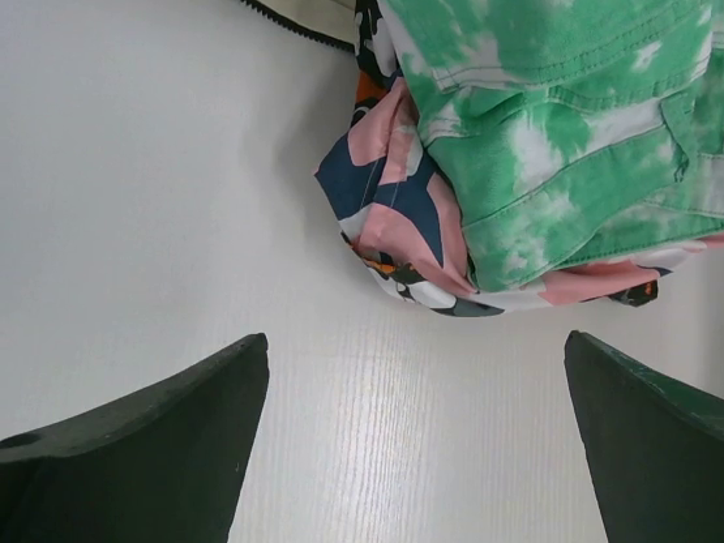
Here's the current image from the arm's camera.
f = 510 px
Question: Compute the distance along the gripper's forward axis from the finger tips to the mottled green-and-white cloth at (x=561, y=139). Use mm. Format: JSON
Answer: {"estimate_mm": 144}

